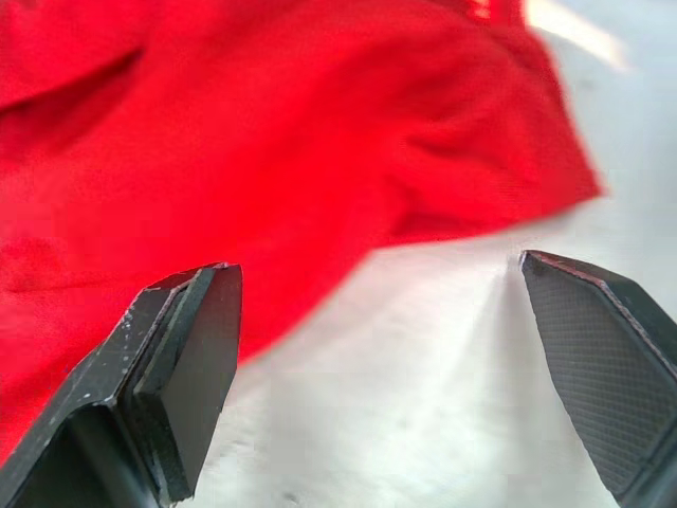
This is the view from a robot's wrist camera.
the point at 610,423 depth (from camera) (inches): 3
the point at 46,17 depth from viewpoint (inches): 4
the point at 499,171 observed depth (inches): 4
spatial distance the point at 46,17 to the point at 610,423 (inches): 6
